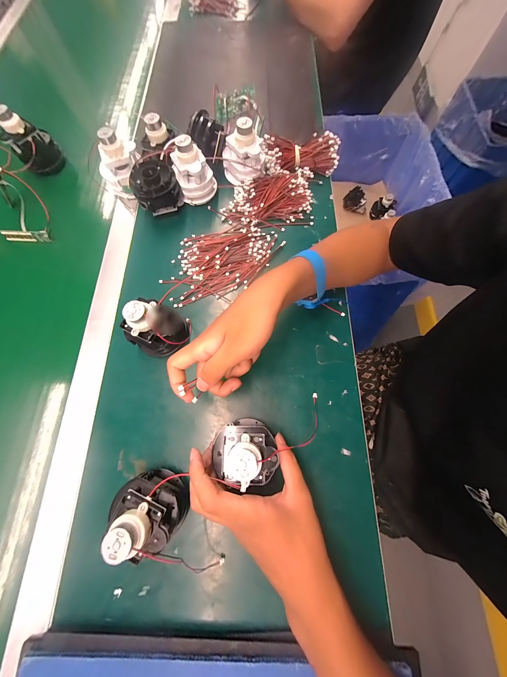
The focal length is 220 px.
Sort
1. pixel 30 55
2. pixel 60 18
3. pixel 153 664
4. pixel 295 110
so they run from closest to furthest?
pixel 153 664, pixel 295 110, pixel 30 55, pixel 60 18

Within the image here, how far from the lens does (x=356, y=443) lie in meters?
0.28

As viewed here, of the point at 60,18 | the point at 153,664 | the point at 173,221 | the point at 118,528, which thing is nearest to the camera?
the point at 118,528

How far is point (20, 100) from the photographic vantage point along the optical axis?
876mm

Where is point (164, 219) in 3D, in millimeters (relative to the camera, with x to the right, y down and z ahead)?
(-155, -207, 387)

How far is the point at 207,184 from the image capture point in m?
0.36

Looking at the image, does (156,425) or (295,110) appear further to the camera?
(295,110)

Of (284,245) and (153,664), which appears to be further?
(284,245)

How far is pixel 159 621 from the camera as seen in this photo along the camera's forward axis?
8.82 inches

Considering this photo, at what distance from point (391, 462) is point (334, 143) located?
536 millimetres

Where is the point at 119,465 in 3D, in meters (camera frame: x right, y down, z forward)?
(-0.163, 0.155, 0.272)

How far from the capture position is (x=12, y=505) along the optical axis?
261mm

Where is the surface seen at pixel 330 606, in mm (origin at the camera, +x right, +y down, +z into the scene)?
(63, 220, 183)

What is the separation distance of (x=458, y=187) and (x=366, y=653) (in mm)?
1875

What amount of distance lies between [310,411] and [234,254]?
255 mm

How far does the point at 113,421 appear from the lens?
279 mm

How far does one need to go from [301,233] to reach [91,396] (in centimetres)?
39.1

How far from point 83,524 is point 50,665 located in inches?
4.03

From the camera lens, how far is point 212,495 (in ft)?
0.62

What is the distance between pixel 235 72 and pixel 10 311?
1049 millimetres

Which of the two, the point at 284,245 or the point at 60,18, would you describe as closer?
the point at 284,245

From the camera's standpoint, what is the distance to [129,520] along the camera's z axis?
0.19 meters

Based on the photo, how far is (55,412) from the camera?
0.29 m
